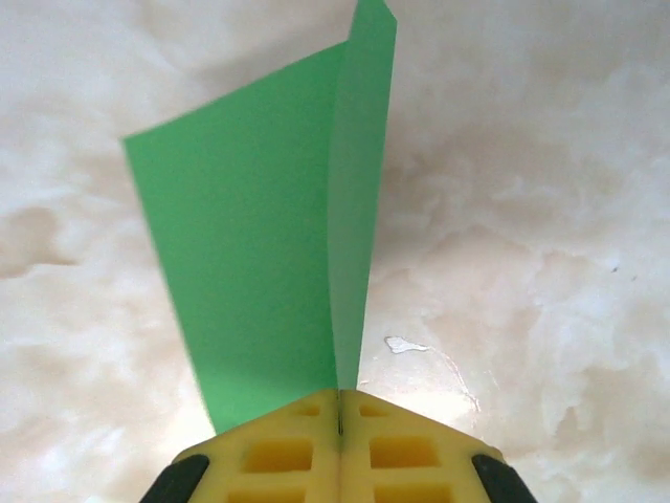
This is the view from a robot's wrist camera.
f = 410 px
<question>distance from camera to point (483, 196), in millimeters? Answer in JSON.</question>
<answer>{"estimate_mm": 157}</answer>
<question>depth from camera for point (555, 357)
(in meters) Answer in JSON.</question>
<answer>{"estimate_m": 0.164}</answer>
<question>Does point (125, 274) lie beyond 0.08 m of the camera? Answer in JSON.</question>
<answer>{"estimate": true}</answer>
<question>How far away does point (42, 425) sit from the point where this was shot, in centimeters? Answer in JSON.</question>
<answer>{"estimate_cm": 17.7}</answer>
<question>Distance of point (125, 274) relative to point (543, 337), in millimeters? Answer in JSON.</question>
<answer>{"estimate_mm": 171}</answer>
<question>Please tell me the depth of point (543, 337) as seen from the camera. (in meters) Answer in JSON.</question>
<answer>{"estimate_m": 0.163}</answer>
